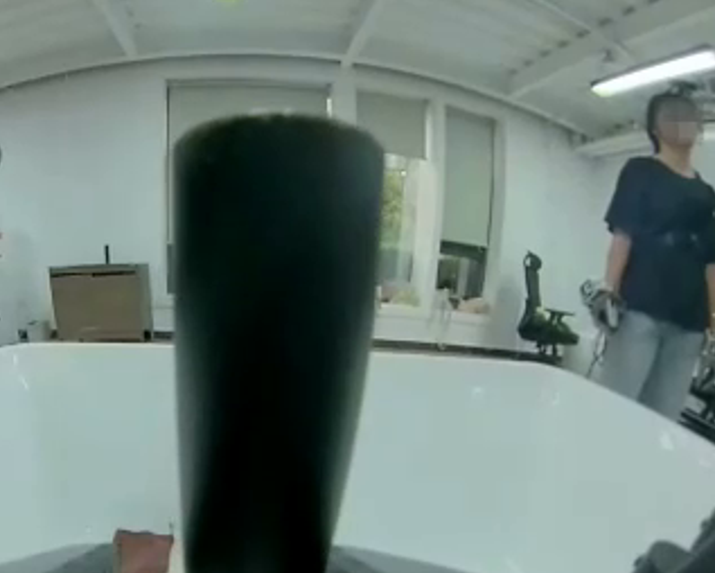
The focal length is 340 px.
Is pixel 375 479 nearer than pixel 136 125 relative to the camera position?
Yes

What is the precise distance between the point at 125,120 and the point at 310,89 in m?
1.72

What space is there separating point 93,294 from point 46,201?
118.9 cm

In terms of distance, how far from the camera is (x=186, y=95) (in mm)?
2808

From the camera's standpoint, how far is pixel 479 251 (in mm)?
3990

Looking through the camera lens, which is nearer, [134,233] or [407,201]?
[134,233]

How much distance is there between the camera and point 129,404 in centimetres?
52.8

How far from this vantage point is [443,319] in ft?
12.13

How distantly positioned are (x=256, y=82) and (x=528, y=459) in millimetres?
3425

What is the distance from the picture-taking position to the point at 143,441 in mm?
518

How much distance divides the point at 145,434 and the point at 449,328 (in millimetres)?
3485

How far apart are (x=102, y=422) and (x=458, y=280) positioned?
3.83m

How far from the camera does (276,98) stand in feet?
10.25

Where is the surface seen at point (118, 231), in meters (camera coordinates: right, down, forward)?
(-2.042, -0.611, 2.573)

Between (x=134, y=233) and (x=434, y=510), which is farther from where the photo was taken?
(x=134, y=233)

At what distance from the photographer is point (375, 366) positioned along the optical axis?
28.59 inches

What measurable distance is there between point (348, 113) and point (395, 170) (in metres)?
0.70

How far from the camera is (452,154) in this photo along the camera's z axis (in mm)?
3749

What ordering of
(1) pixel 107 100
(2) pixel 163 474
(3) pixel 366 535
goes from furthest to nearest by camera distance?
1. (1) pixel 107 100
2. (3) pixel 366 535
3. (2) pixel 163 474

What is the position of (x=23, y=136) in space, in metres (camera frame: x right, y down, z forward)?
(-2.831, -1.669, 2.153)

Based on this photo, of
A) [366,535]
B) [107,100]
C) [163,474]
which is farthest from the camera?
[107,100]

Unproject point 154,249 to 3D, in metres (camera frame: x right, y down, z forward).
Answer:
(-1.745, -0.414, 2.707)

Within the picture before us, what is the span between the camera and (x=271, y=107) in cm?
311.7
